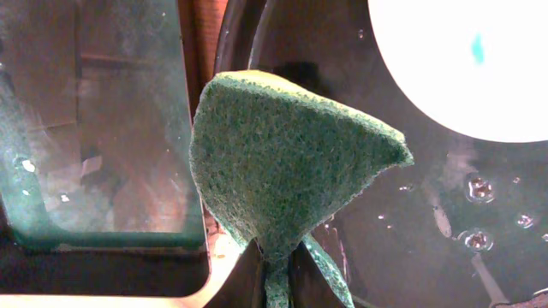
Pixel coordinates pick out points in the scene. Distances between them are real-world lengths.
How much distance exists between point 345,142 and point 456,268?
19.7 centimetres

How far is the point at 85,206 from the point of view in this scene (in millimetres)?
220

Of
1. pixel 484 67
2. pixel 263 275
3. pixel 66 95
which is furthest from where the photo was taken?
pixel 66 95

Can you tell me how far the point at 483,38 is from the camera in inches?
6.42

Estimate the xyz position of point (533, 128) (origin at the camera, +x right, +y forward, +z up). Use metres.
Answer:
(0.164, 0.175, 0.016)

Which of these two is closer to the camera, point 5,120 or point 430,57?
point 430,57

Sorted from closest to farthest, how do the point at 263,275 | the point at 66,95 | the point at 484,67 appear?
the point at 263,275, the point at 484,67, the point at 66,95

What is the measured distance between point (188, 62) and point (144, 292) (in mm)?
158

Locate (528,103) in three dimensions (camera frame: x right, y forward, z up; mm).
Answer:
(158, 171, 32)

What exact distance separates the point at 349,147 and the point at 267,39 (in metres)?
0.119

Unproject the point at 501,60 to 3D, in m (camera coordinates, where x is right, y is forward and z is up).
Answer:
(0.136, 0.165, 0.057)

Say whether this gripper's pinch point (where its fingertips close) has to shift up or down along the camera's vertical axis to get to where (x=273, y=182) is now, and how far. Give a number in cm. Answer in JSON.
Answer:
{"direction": "up", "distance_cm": 2.5}

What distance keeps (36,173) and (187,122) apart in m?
0.132

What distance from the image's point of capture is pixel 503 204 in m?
0.193

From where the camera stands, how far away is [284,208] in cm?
8.3

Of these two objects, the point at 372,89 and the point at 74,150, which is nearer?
the point at 372,89

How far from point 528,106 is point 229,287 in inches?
8.25

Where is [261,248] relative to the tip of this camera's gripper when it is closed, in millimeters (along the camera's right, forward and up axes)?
(-3, -11, 5)

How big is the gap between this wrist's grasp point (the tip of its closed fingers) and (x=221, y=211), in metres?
0.023

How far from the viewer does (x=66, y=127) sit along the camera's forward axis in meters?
0.203

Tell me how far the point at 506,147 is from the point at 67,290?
0.316 meters

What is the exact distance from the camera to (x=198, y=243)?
21.9 cm

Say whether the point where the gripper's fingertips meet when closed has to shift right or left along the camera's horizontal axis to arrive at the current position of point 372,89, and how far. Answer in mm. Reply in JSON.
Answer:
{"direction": "right", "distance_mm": 63}

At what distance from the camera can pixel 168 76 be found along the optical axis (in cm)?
18.7

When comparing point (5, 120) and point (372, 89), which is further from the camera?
point (5, 120)

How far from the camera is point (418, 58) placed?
0.170m

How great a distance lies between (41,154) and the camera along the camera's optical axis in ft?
0.689
